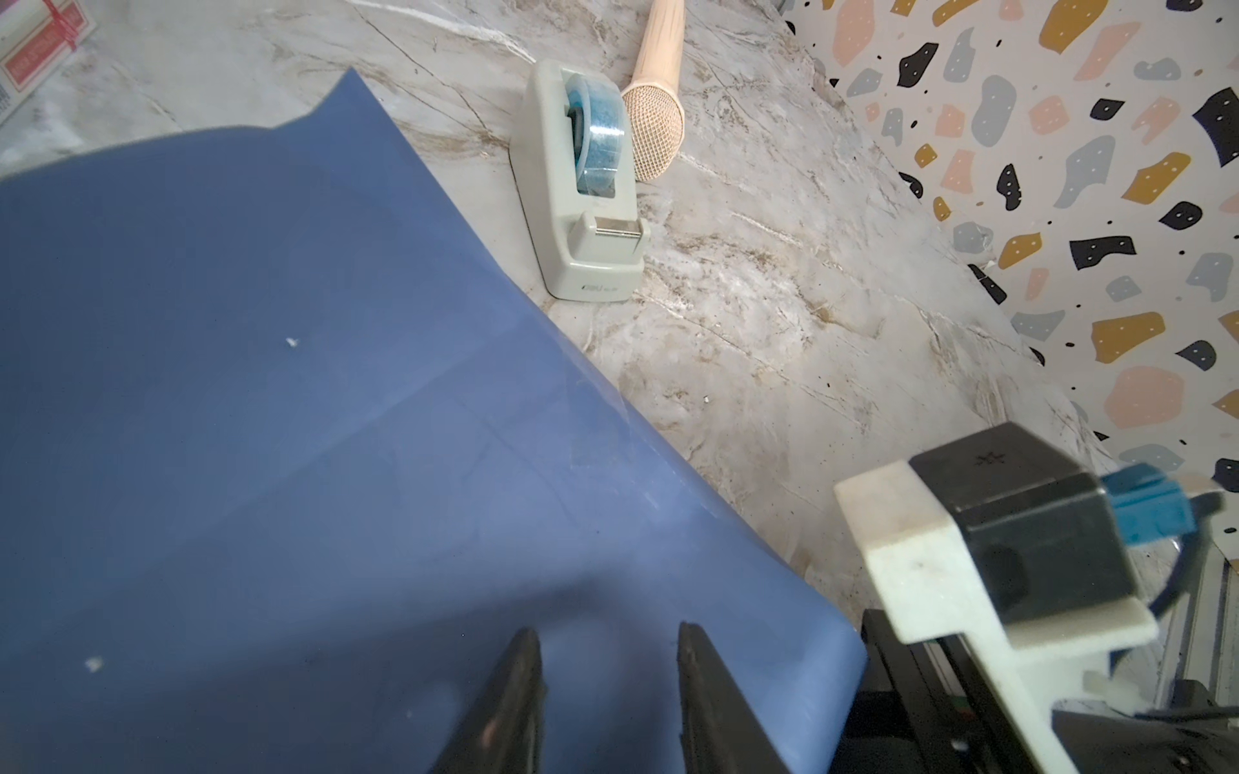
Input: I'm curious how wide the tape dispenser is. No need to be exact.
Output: About 7 cm, judging by the image.
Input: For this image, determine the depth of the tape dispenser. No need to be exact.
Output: I'd estimate 22 cm.
